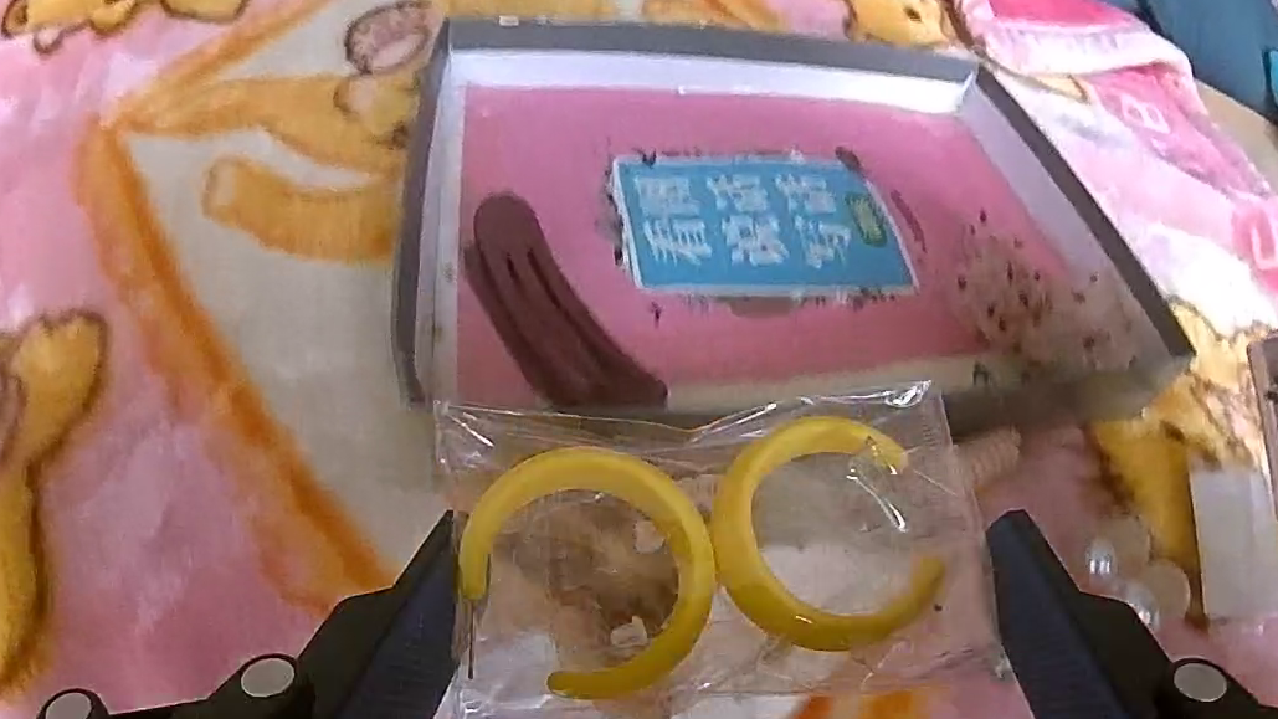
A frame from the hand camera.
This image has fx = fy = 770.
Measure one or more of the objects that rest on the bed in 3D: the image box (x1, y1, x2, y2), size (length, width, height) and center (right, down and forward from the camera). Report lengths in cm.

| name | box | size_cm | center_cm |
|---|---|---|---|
| pink box | [394, 20, 1191, 430] | [31.7, 24.0, 3.9] | [6.7, -7.3, 30.8] |

